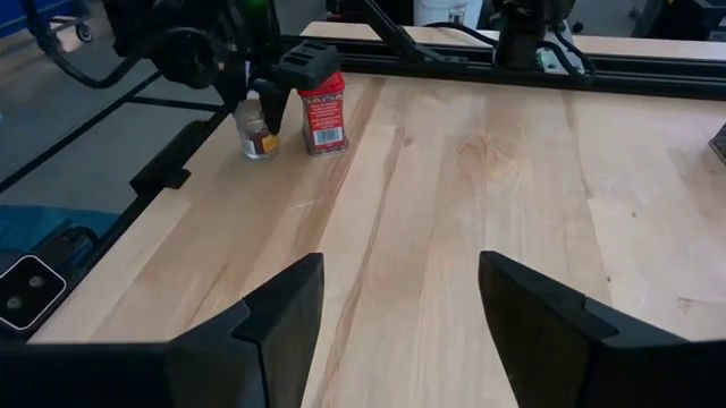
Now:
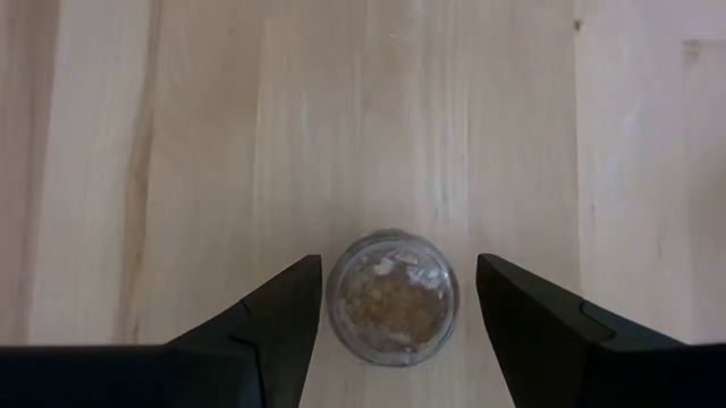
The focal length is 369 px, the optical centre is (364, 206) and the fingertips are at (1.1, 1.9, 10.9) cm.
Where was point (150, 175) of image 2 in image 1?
[353, 319]
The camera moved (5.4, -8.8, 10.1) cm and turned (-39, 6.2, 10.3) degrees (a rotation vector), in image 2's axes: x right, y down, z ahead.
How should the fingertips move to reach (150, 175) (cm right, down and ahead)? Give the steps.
Same point in image 1: (353, 319)
Lens distortion: small
Corrected for the turn = (353, 319) rotated by (39, -6.2, -10.3) degrees = (308, 62)
Disparity in x = 308 - 150 = 158 px
Pixels from centre = 308 - 364 = -56 px
Depth = (focal length · move right - pixels from centre · move ahead) / disparity = (369 · 5.4 - (-56) · 10.1) / 158 = (1992.6 - (-565.6)) / 158 = 2558.2 / 158 = 16.2 cm
Right of the camera = (x - centre x) · depth / focal length = (150 - 364) · 16.2 / 369 = -9.4 cm
Down from the camera = (y - centre y) · depth / focal length = (175 - 206) · 16.2 / 369 = -1.4 cm
From the fingertips = (right, down, depth) - fingertips = (-9.4, -1.4, 16.2) - (1.1, 1.9, 10.9) = (-10.5, -3.3, 5.3) cm
Between the fingers? no
